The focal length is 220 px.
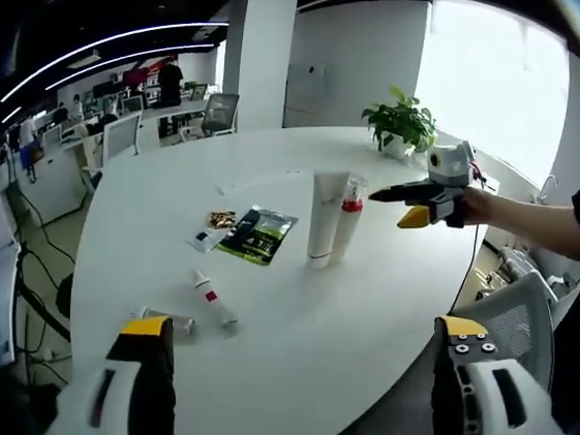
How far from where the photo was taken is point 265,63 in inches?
92.62

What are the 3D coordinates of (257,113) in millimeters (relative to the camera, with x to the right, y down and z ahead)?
(-462, -1441, 2759)

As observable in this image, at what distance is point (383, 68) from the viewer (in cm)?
207.2

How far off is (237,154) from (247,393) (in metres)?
0.802

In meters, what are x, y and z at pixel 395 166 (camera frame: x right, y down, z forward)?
(0.476, -0.234, 0.893)

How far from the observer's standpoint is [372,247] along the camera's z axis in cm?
44.6

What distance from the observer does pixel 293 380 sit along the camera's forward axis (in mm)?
226

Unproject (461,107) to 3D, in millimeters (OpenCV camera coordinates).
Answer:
(1791, -1194, 1557)

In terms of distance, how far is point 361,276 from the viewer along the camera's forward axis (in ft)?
1.249

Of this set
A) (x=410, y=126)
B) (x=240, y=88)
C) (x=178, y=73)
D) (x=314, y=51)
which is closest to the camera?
(x=410, y=126)

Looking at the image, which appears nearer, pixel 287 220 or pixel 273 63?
pixel 287 220

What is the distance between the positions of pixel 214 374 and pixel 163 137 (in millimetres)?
4388

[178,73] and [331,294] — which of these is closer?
[331,294]

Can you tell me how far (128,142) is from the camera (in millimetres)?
1353

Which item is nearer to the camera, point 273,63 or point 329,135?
point 329,135

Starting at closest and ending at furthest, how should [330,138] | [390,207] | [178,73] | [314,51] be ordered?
1. [390,207]
2. [330,138]
3. [314,51]
4. [178,73]

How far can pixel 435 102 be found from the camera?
1779 mm

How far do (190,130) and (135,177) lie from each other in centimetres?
158.5

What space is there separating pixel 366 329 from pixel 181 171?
72.6cm

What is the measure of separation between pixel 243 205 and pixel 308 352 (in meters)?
0.385

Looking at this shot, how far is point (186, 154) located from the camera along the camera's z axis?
82.4 centimetres

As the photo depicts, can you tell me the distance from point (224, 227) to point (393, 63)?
2765mm

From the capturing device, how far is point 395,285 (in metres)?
0.363
